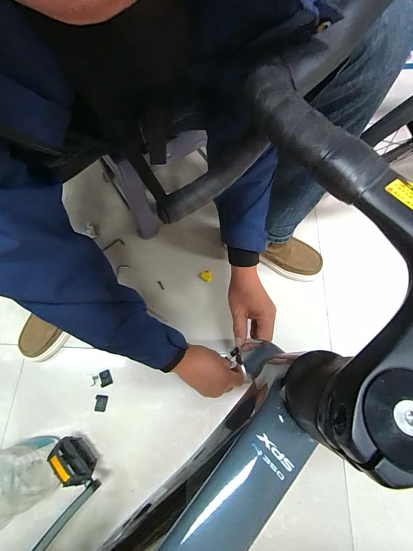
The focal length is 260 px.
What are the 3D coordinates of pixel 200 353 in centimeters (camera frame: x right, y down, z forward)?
(-1.0, 13.9, 46.3)

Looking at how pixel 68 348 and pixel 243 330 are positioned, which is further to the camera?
pixel 68 348

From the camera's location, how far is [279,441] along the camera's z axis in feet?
0.54

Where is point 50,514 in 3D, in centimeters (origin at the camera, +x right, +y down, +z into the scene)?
(-33.7, 51.3, 55.8)

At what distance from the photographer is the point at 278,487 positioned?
156 millimetres

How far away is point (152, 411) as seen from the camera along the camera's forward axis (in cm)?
61.5

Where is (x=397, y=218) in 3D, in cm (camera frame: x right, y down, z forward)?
(10.4, -3.1, 14.1)

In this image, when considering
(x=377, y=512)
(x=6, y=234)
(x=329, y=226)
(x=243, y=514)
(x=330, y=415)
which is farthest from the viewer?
(x=329, y=226)

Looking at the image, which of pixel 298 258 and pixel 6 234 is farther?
pixel 298 258

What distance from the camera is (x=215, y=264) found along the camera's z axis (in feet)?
2.37

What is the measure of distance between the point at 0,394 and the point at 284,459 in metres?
0.74

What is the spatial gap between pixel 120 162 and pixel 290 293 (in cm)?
55.5

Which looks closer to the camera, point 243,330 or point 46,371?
point 243,330

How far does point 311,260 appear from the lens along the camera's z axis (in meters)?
0.66

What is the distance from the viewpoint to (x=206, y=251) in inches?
29.30

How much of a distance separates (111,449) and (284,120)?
2.284 ft

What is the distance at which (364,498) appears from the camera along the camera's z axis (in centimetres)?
55.2

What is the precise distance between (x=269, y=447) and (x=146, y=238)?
2.213 feet

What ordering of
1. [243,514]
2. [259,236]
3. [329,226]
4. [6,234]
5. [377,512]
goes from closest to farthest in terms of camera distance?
[243,514] < [6,234] < [259,236] < [377,512] < [329,226]

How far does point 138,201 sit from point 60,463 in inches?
22.29

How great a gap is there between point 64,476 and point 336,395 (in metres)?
0.57

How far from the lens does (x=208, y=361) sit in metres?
0.46

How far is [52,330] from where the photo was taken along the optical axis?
61.9 centimetres
